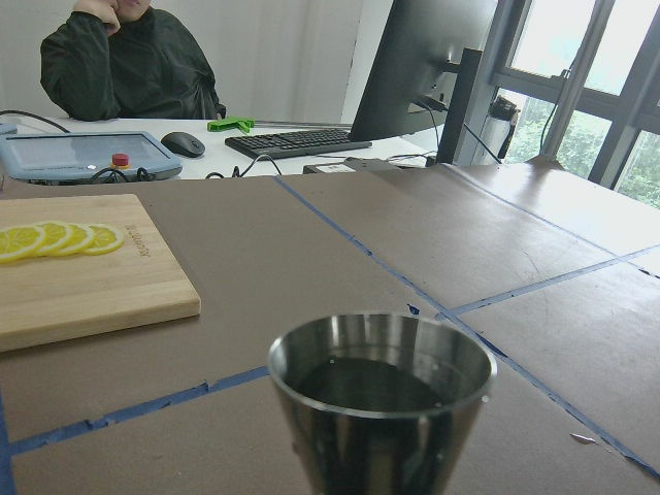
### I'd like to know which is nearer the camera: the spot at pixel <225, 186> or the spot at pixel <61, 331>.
The spot at pixel <61, 331>

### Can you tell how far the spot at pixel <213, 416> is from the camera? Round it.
About 13 inches

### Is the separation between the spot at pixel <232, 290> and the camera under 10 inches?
No

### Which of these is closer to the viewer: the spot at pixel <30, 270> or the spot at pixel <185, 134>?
The spot at pixel <30, 270>

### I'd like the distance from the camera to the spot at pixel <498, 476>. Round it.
About 13 inches

